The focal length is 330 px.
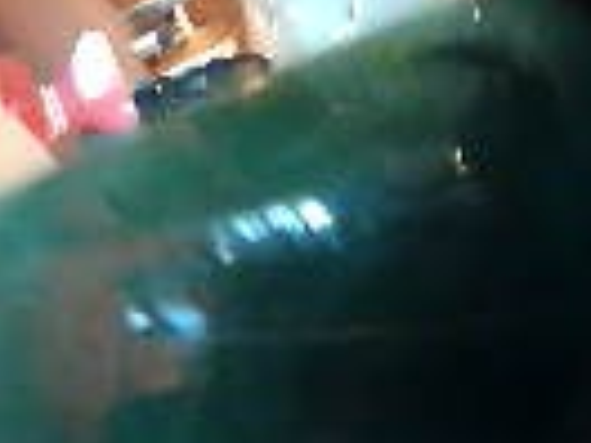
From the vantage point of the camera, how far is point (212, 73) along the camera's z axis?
7.635ft

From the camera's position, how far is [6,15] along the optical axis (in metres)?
1.480

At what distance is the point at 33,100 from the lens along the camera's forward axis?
0.981m

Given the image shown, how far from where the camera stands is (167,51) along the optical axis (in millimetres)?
5809

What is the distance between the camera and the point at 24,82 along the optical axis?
3.093 ft

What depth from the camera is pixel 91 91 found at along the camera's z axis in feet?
3.684

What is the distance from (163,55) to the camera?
19.050ft

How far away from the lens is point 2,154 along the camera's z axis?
363mm

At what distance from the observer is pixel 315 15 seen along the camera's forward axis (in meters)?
4.384
